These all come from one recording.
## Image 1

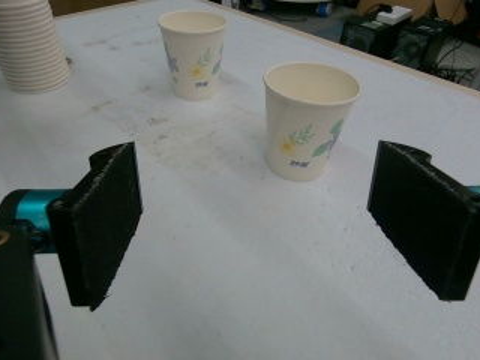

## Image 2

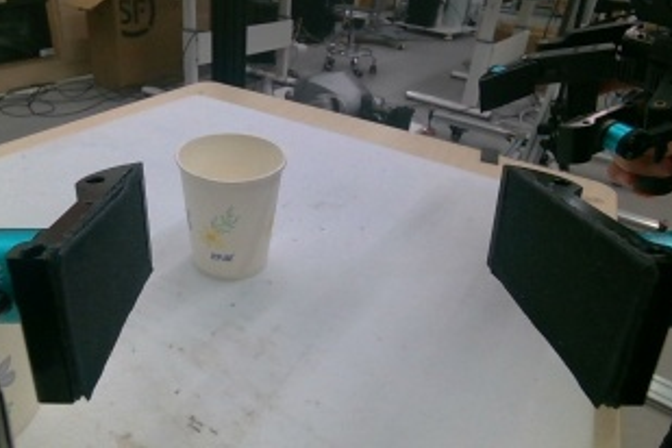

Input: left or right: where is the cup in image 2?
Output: Left
